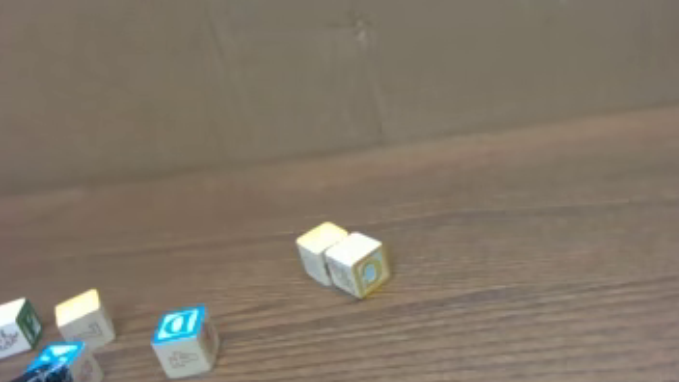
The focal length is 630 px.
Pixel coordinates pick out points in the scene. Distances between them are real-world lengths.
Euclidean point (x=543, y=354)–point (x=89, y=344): 12.3 inches
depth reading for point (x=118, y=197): 28.3 inches
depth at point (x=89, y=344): 18.0 inches
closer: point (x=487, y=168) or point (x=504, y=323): Point (x=504, y=323)
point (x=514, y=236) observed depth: 17.5 inches
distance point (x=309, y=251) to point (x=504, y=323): 5.8 inches
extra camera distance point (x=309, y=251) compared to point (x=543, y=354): 4.3 inches
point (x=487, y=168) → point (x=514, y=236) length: 4.5 inches
